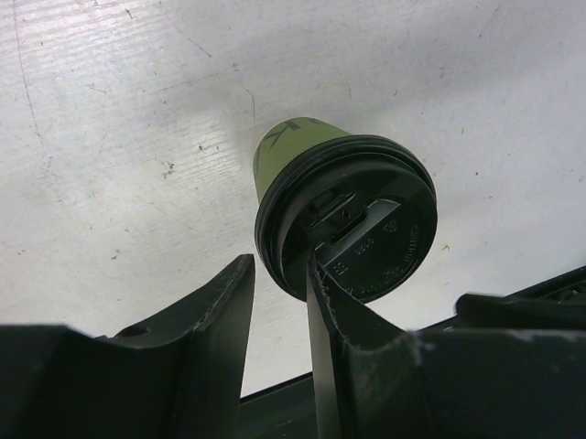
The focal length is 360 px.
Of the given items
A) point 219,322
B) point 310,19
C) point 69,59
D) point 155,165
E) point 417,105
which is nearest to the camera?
point 219,322

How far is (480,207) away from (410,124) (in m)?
0.120

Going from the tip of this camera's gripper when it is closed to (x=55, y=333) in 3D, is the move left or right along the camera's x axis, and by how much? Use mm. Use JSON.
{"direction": "left", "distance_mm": 17}

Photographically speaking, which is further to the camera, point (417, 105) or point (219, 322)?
point (417, 105)

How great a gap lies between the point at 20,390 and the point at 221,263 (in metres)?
0.268

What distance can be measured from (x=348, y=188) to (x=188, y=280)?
193mm

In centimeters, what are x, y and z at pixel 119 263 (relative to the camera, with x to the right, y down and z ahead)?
(-13.0, 3.1, 27.2)

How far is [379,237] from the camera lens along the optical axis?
0.167 metres

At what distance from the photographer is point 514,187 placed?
33.3cm

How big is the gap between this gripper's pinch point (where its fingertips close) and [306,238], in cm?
1.7

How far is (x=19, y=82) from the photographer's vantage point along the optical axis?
0.201 m

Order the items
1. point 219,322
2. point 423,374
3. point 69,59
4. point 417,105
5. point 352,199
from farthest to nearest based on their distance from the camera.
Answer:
1. point 417,105
2. point 69,59
3. point 352,199
4. point 219,322
5. point 423,374

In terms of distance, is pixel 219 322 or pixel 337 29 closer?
pixel 219 322

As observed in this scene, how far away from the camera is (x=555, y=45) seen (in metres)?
0.271

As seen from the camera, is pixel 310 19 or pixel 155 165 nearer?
pixel 310 19

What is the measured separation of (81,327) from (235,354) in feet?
0.810

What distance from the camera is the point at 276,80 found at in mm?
235

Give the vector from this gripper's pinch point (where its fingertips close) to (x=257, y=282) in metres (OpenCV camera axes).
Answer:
(-0.024, 0.034, 0.164)

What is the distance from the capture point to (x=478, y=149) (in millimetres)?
301

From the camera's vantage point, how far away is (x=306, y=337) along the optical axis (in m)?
0.364

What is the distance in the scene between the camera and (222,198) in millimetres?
267

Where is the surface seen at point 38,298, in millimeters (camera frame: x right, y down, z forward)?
(-191, 57, 270)

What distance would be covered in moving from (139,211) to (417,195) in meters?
0.190

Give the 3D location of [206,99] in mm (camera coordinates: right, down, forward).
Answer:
(-54, -80, 230)

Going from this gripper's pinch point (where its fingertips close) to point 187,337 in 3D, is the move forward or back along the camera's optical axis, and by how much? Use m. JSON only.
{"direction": "back", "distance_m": 0.081}

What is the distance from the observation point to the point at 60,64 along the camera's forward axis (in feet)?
0.661

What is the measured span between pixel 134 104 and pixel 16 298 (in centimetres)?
17.4
